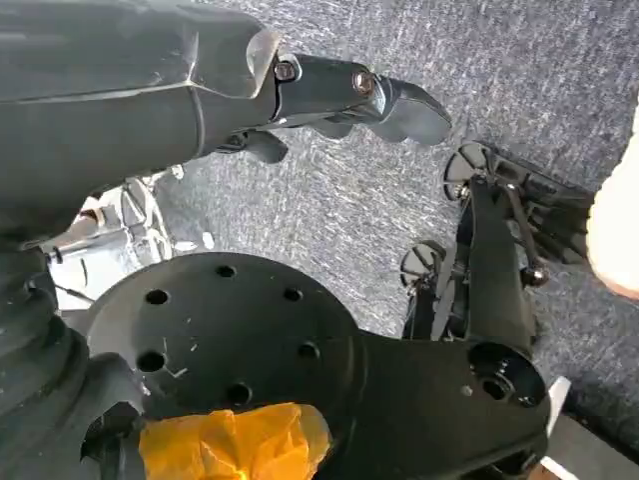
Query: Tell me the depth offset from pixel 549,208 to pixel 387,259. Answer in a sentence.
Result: The depth gap between pixel 549,208 and the farther pixel 387,259 is 21.4 centimeters.
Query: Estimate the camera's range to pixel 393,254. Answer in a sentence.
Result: By my estimate, pixel 393,254 is 67.2 centimeters from the camera.
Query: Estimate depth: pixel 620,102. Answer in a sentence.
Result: Looking through the camera, pixel 620,102 is about 41.6 centimeters away.
